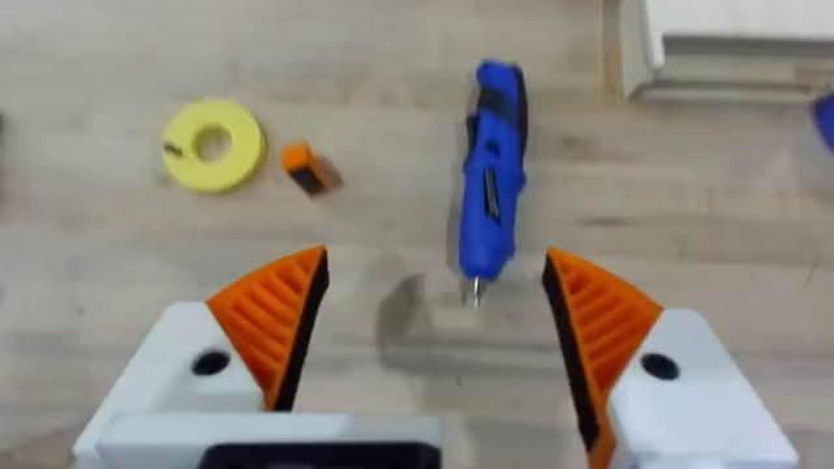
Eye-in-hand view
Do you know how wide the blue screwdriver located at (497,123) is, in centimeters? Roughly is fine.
Roughly 5 centimeters.
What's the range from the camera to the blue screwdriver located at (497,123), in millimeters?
Depth: 415 millimeters.
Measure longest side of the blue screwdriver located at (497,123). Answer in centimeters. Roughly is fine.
Roughly 20 centimeters.
